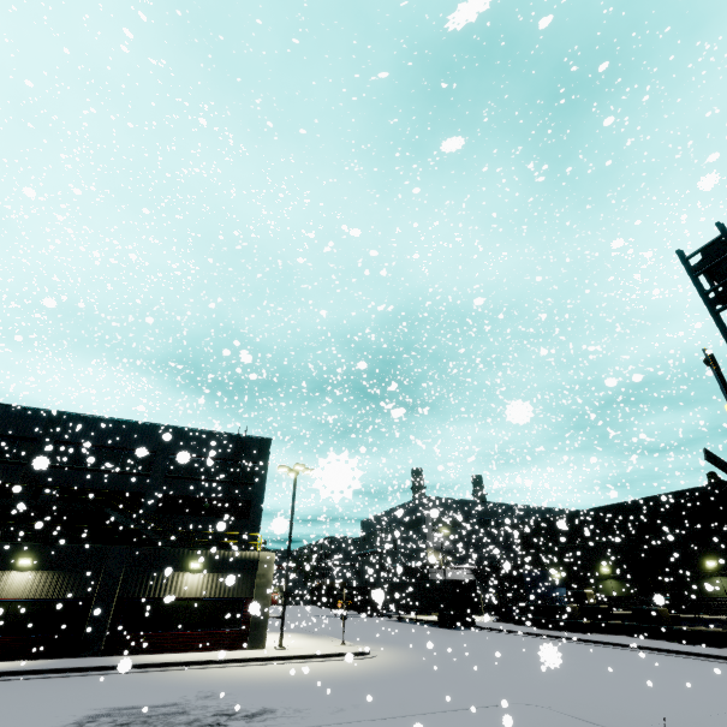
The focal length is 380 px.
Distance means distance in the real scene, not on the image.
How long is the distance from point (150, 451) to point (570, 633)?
35460mm

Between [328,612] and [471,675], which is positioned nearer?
[471,675]

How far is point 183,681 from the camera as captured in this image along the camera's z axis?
1453 centimetres

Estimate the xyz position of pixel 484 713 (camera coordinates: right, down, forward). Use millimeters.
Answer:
(3179, 9218, 9828)

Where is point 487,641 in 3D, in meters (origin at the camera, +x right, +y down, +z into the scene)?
(8.71, 19.68, 26.52)

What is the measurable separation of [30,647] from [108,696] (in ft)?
30.9

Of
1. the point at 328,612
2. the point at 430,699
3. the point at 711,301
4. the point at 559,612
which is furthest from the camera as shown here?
the point at 328,612

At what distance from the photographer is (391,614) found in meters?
51.5

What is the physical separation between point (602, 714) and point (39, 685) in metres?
19.2

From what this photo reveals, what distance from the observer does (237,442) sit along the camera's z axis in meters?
33.6

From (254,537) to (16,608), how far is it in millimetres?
14741

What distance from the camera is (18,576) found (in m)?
19.0

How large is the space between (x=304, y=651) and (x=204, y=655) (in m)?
4.95

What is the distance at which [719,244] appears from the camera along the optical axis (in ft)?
26.3

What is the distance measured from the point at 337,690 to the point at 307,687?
46.0 inches

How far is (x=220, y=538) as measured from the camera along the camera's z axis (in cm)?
2952

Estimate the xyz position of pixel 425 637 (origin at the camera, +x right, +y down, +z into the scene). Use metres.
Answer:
(4.73, 20.93, 28.60)

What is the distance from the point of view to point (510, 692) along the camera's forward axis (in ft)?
42.6

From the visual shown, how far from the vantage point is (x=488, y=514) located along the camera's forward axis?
58570mm

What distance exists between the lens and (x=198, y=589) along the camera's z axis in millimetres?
21404

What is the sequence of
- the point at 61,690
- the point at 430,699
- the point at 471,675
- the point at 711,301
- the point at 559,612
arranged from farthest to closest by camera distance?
the point at 559,612
the point at 471,675
the point at 61,690
the point at 430,699
the point at 711,301

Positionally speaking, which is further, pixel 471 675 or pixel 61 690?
pixel 471 675

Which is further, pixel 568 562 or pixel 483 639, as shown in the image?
pixel 568 562
